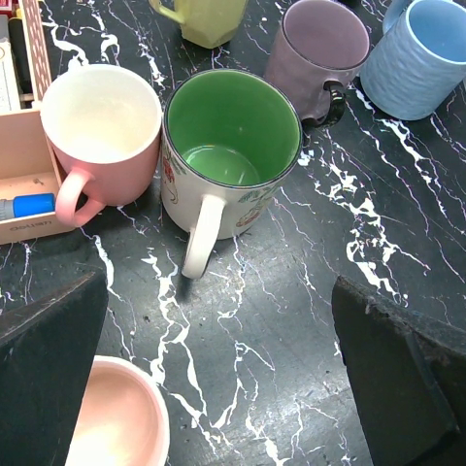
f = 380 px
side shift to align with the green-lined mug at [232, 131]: Right: 1.0 centimetres
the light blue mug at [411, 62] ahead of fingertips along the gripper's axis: 30.2 centimetres
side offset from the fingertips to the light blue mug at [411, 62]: Right: 19.2 centimetres
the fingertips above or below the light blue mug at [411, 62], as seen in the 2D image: Below
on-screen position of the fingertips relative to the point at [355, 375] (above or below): Above
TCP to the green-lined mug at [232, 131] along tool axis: 21.9 centimetres
